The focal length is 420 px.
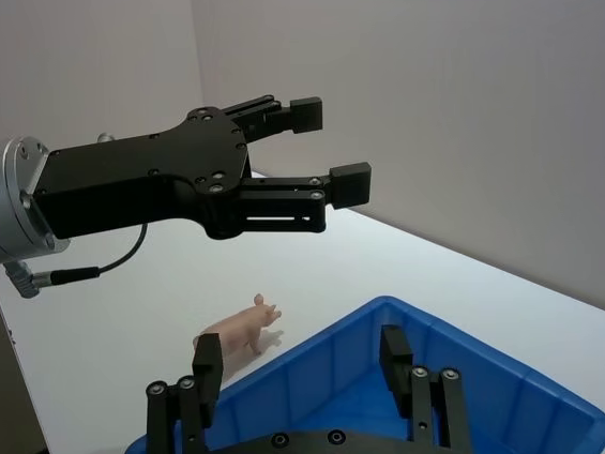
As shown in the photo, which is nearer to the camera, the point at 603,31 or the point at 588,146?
the point at 603,31

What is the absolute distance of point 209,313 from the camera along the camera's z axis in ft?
1.53

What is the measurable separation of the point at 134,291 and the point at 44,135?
1.492 feet

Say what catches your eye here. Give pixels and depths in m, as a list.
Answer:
- box (365, 317): 0.348 m
- pale pink pig doll (240, 329): 0.376 m

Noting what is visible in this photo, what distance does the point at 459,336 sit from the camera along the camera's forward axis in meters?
0.32

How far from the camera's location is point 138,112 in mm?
866

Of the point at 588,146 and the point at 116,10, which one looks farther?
the point at 116,10

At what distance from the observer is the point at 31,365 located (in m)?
0.40

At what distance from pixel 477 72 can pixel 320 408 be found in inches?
15.69

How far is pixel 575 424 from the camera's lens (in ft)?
0.86

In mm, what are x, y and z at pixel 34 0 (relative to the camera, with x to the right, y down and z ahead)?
(-446, -378, 690)

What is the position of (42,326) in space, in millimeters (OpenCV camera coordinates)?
(-287, 109, 450)

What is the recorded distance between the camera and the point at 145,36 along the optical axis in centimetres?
82.2

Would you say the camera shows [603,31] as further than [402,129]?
No

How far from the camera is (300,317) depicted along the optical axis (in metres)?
0.46

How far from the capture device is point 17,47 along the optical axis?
2.285ft

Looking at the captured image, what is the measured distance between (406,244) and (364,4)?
0.33 metres

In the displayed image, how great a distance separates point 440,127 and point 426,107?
0.03m
